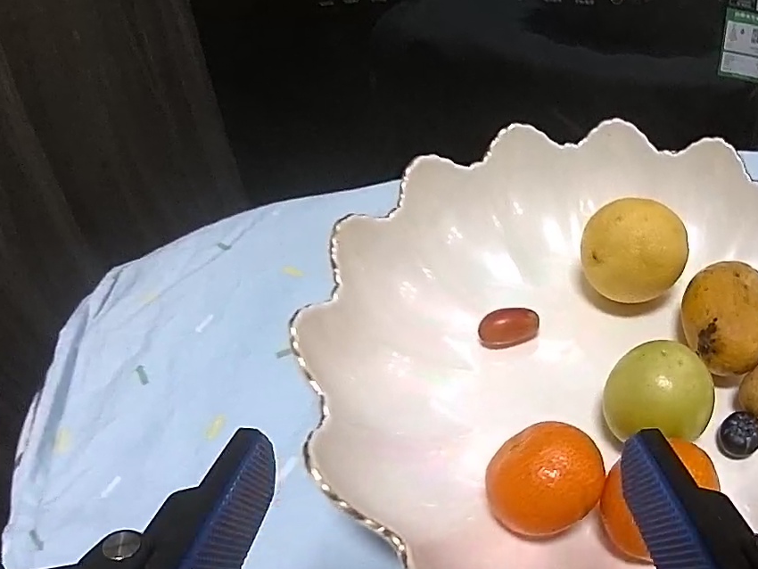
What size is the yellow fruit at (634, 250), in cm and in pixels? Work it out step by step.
True size ≈ 5.2 cm
Edges: (634, 198), (634, 302)
Apparent size = 302 − 198 = 104 px
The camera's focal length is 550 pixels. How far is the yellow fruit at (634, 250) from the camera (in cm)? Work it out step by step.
Depth = focal length × true size ÷ apparent size = 550 × 5.2 ÷ 104 = 27.5 cm
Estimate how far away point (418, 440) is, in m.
0.22
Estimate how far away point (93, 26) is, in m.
0.42
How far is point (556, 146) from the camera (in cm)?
30.7
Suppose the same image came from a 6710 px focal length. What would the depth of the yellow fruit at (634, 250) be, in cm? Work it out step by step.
Depth = focal length × true size ÷ apparent size = 6710 × 5.2 ÷ 104 = 335.5 cm
